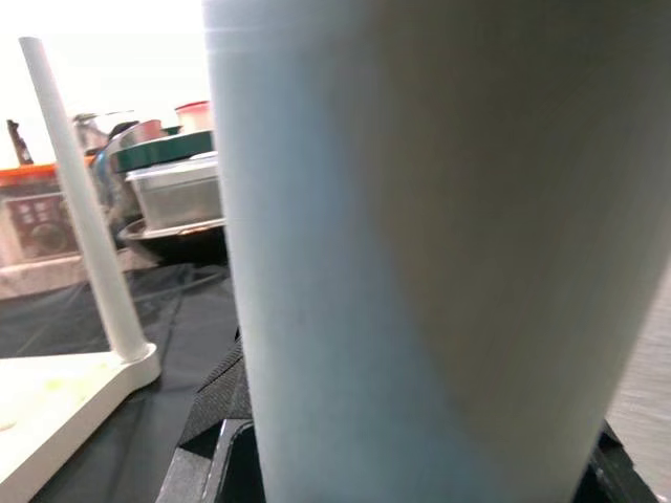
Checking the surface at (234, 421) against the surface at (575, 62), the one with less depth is the surface at (575, 62).
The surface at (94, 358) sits 49.8 cm from the camera.
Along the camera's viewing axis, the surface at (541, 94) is 4.2 cm out.
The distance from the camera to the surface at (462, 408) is 5.3 cm.
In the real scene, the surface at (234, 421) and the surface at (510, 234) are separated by 5.1 cm, point to point.
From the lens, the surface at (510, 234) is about 4.4 cm away.
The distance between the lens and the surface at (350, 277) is 4.7 cm.
